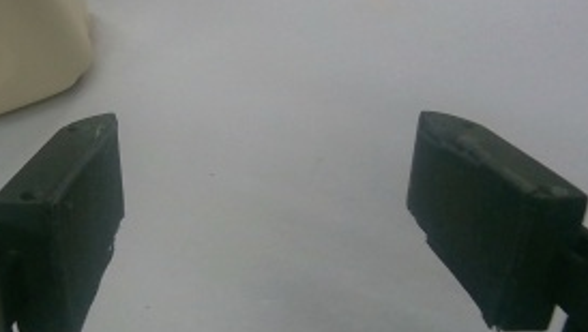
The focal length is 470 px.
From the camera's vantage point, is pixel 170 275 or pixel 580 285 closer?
pixel 580 285

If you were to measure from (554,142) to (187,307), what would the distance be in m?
0.143

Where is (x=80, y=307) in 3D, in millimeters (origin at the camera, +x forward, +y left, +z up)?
(75, 36, -24)

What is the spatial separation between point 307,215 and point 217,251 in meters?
0.035

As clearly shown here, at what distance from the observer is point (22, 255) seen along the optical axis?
0.216 feet

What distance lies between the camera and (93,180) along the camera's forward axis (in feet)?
0.264

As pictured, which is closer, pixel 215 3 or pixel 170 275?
pixel 170 275

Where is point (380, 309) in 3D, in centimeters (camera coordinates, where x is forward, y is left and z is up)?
(15.2, -2.6, -4.5)

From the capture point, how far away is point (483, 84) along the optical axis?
197 mm

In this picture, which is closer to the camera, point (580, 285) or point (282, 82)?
point (580, 285)

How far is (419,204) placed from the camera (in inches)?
4.02

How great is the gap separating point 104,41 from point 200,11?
5.4 cm

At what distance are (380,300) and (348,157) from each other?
0.055 meters

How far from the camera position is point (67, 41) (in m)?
0.195

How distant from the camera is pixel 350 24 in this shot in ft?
0.736

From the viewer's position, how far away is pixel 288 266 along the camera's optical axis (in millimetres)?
162

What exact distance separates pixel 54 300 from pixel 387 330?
0.106m

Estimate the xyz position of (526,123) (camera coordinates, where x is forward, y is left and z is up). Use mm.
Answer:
(185, -86, 16)

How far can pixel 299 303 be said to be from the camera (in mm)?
155

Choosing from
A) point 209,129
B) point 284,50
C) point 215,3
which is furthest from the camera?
point 215,3

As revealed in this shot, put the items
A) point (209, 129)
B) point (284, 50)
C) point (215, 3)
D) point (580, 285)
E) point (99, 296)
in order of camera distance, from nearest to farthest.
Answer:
point (580, 285), point (99, 296), point (209, 129), point (284, 50), point (215, 3)

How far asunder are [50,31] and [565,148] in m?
0.206

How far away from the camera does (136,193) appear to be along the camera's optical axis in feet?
0.599
